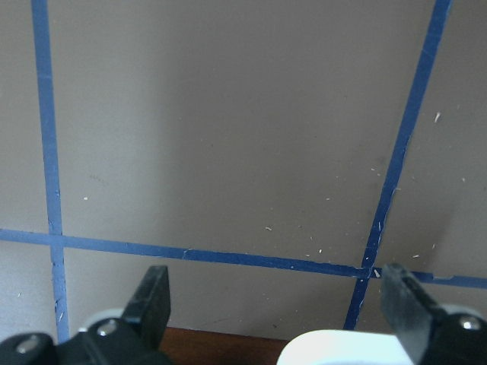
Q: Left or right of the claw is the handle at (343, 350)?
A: right
